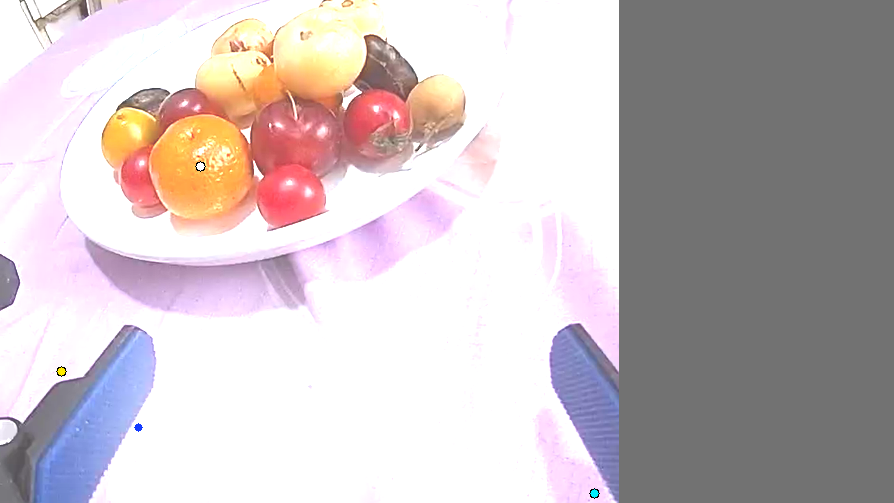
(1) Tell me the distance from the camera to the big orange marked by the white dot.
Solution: 19.8 centimeters
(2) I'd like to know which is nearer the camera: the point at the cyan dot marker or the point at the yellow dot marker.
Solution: the point at the cyan dot marker
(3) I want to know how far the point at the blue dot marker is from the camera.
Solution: 17.3 centimeters
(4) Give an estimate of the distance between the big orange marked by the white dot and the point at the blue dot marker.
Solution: 11.0 centimeters
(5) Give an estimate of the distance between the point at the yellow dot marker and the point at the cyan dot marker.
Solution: 21.7 centimeters
